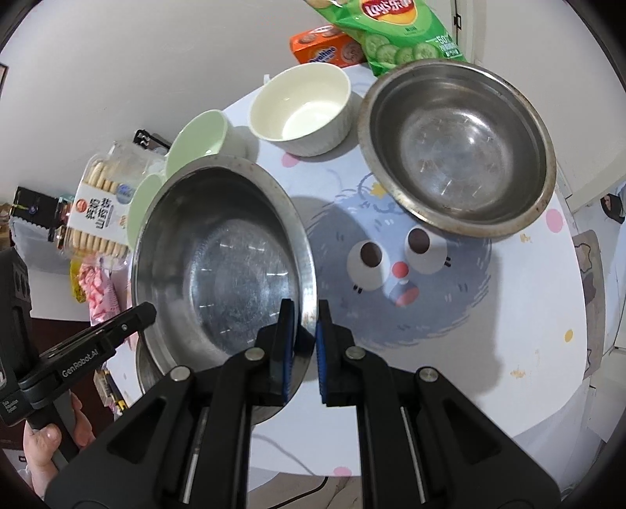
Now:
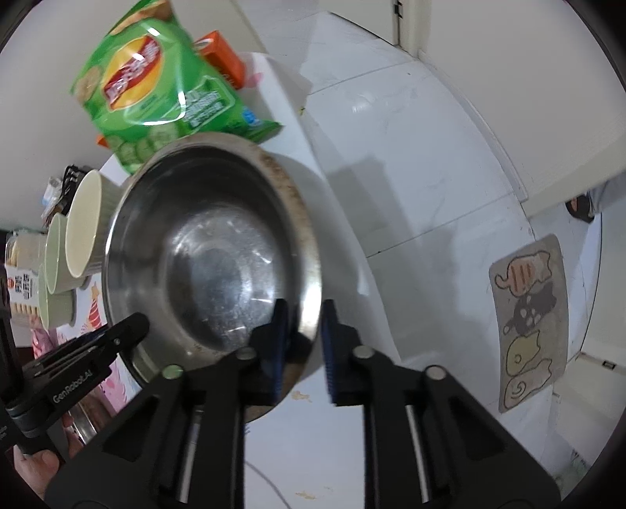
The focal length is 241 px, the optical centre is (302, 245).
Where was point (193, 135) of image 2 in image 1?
[450, 59]
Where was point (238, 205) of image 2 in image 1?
[469, 110]
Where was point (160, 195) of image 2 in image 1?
[414, 89]
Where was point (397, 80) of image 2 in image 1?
hidden
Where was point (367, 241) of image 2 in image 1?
hidden
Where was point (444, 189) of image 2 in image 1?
hidden
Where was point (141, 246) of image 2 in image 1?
[392, 121]
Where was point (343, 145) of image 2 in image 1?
hidden
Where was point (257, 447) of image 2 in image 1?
[492, 311]
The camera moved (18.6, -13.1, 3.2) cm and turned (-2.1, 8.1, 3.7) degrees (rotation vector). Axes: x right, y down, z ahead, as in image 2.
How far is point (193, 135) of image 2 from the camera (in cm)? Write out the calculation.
Same point in image 1: (450, 59)
Lens distortion: too large to triangulate
Depth ≈ 13.1 cm
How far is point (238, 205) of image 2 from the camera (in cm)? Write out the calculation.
Same point in image 1: (469, 110)
Lens distortion: too large to triangulate
Depth ≈ 16.3 cm
